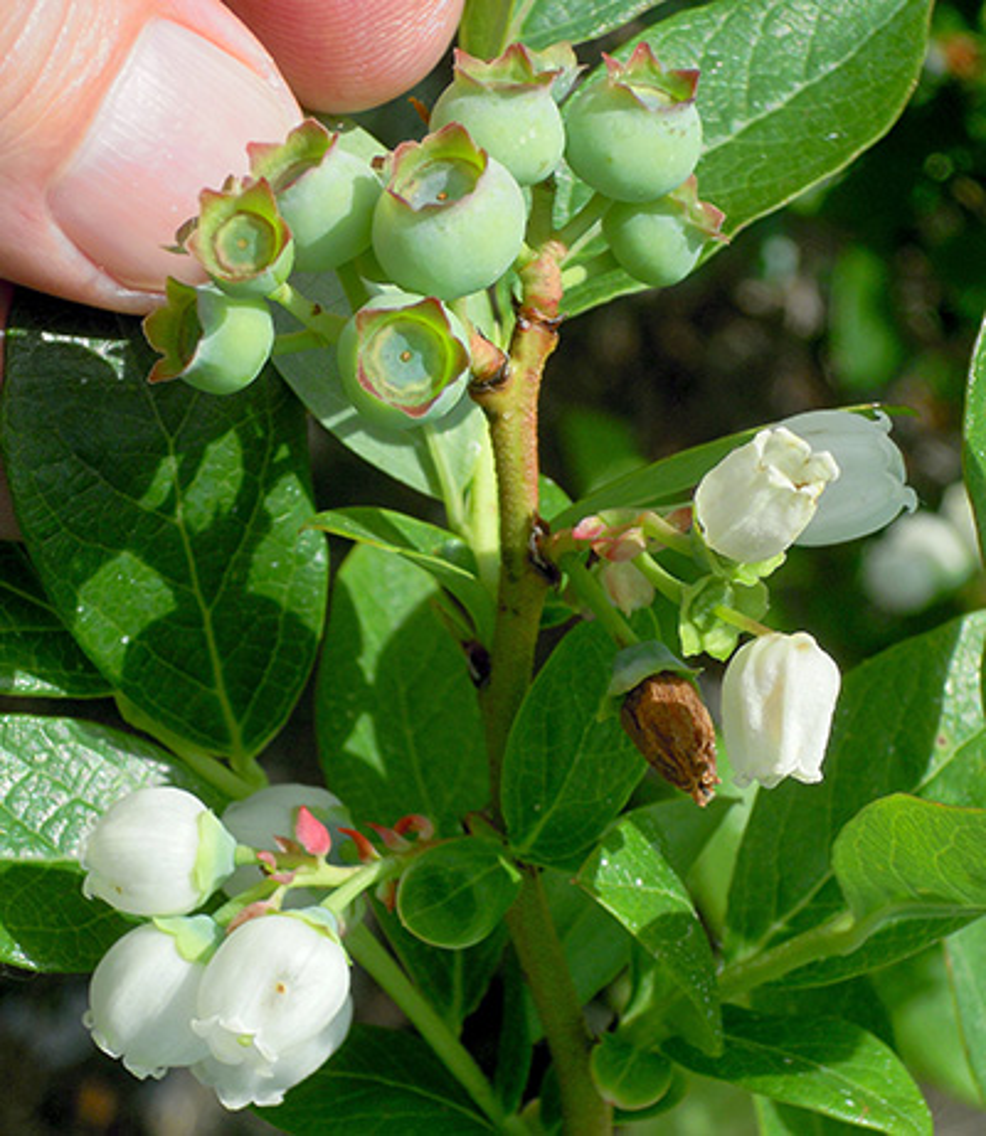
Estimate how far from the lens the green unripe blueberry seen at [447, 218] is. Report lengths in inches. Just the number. 4.8
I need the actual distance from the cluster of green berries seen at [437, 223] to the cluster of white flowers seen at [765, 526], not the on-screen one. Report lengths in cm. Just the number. 2.6
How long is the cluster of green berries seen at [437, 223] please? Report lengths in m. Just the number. 0.035
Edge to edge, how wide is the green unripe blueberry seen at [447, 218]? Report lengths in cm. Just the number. 1.0
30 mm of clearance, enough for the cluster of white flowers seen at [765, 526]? Yep
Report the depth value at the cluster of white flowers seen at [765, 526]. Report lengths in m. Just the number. 0.123
